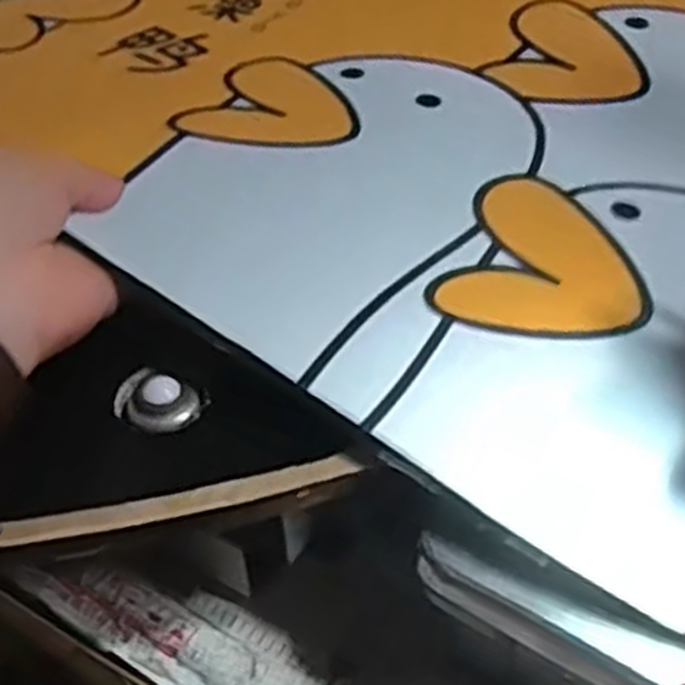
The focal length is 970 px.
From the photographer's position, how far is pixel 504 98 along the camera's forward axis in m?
0.458

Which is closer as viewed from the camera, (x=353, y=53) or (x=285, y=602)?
(x=285, y=602)

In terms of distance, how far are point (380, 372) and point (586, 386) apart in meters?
0.071

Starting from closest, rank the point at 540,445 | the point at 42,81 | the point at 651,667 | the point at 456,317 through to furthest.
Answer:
the point at 651,667
the point at 540,445
the point at 456,317
the point at 42,81

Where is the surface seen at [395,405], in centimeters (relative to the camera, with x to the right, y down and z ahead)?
(1.7, 2.1, 32.1)

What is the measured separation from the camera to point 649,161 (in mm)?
428

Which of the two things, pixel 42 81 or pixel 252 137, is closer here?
pixel 252 137

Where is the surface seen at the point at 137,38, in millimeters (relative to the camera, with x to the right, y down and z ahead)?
(-107, -156, 518)

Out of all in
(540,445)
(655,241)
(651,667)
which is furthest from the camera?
(655,241)

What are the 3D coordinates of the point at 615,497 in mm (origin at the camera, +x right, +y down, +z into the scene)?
(86, 50, 312)

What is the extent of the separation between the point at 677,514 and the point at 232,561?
0.167 meters

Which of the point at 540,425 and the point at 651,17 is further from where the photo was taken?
the point at 651,17

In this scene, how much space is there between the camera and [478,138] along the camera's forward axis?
16.94 inches

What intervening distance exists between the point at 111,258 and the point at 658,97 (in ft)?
0.867

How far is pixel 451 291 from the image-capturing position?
362mm

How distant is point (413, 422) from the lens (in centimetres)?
31.7

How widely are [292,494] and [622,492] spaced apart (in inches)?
4.14

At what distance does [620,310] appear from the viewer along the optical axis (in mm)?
362

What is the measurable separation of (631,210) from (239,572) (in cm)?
21.2

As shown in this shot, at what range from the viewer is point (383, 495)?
1.372 feet

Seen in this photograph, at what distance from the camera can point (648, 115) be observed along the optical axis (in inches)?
17.79

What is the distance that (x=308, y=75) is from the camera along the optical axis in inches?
18.47

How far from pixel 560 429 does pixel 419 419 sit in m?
0.048
